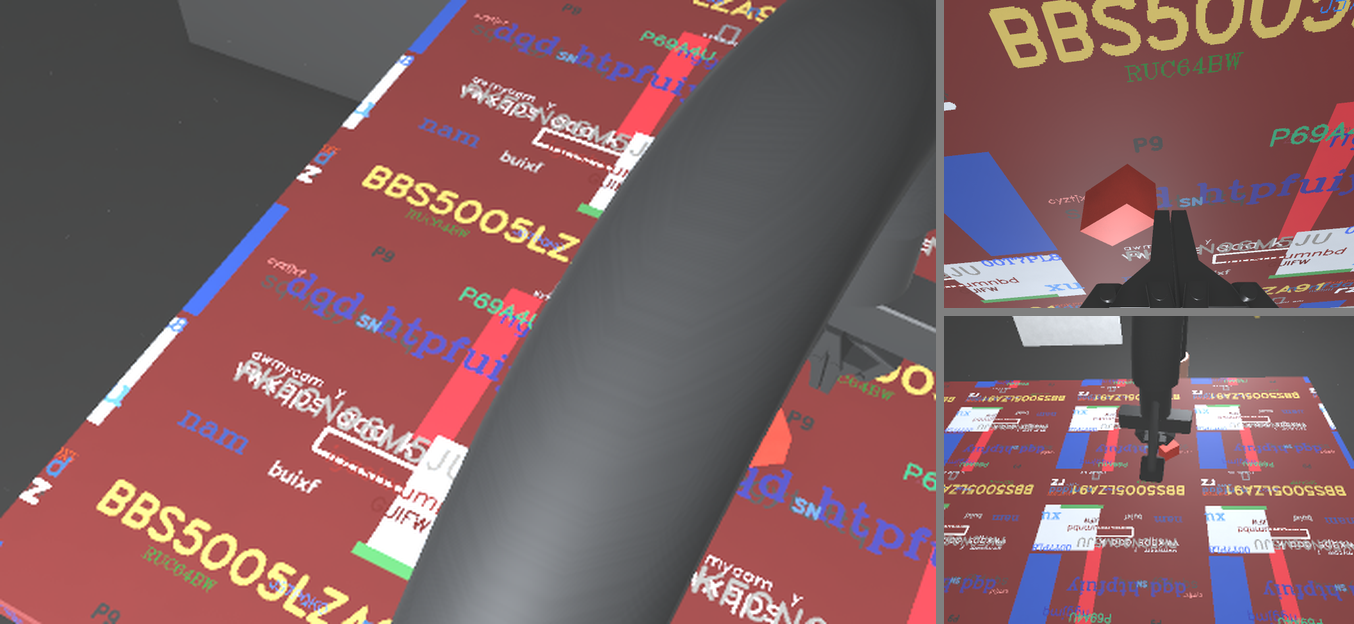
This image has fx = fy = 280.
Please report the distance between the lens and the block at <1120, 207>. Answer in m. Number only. 0.141
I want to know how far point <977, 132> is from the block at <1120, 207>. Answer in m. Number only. 0.079
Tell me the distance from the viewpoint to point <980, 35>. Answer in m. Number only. 0.106
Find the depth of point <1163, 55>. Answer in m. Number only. 0.114
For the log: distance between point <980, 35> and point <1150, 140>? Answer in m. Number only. 0.085
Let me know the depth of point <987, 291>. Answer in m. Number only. 0.275
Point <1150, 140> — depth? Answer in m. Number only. 0.146
